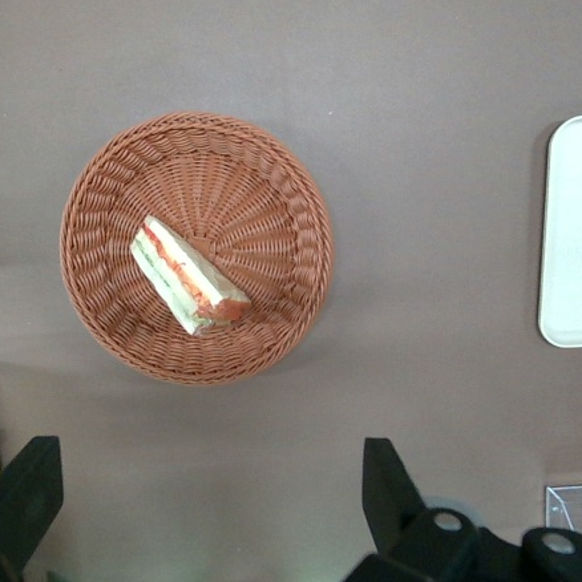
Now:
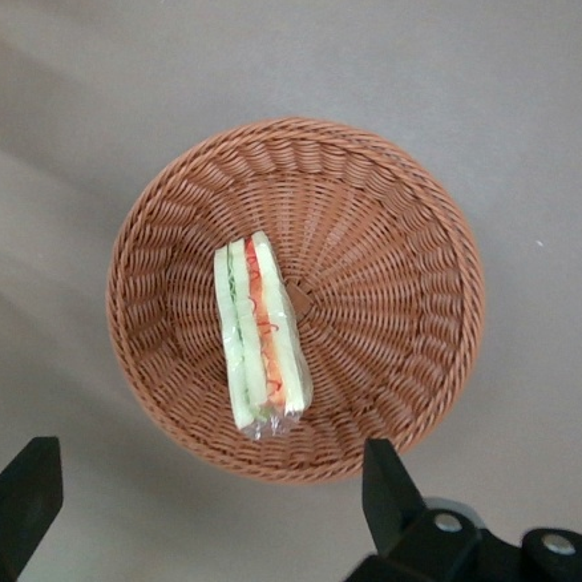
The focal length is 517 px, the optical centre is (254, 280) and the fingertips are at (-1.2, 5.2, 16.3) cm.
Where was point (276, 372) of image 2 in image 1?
[195, 288]
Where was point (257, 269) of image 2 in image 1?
[156, 238]
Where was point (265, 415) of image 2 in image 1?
[202, 316]
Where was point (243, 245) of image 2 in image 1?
[143, 230]
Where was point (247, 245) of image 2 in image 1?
[145, 229]
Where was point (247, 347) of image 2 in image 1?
[173, 286]
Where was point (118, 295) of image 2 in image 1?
[86, 311]
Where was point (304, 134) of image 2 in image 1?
[131, 139]
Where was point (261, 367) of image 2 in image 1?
[185, 291]
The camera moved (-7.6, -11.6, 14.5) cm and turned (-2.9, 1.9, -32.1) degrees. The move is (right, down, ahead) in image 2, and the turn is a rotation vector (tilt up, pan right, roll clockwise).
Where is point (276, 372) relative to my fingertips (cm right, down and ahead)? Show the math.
In image 1: (195, 288)
Lens distortion: small
Without the rotation = (195, 288) rotated by (2.9, -1.9, 32.1) degrees = (190, 226)
Shift in y = 226 - 372 = -146 px
Pixels from centre = 226 - 280 = -54 px
Depth = (focal length · move down - pixels from centre · move ahead) / shift = (517 · (-11.6) - (-54) · 14.5) / (-146) = (-5997.2 - (-783)) / (-146) = -5214.2 / (-146) = 35.7 cm
Right of the camera = (x - centre x) · depth / focal length = (276 - 254) · 35.7 / 517 = 1.5 cm
Down from the camera = (y - centre y) · depth / focal length = (372 - 280) · 35.7 / 517 = 6.4 cm
Offset = (right, down, depth) - fingertips = (1.5, 6.4, 35.7) - (-1.2, 5.2, 16.3) = (2.7, 1.2, 19.4) cm
Between the fingers? no
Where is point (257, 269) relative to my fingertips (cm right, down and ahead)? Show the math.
In image 1: (156, 238)
Lens distortion: small
Without the rotation = (156, 238) rotated by (2.9, -1.9, 32.1) degrees = (183, 161)
Shift in y = 161 - 269 = -108 px
Pixels from centre = 161 - 280 = -119 px
Depth = (focal length · move down - pixels from centre · move ahead) / shift = (517 · (-11.6) - (-119) · 14.5) / (-108) = (-5997.2 - (-1725.5)) / (-108) = -4271.7 / (-108) = 39.6 cm
Right of the camera = (x - centre x) · depth / focal length = (257 - 254) · 39.6 / 517 = 0.2 cm
Down from the camera = (y - centre y) · depth / focal length = (269 - 280) · 39.6 / 517 = -0.8 cm
Offset = (right, down, depth) - fingertips = (0.2, -0.8, 39.6) - (-1.2, 5.2, 16.3) = (1.4, -6.0, 23.3) cm
Between the fingers? no
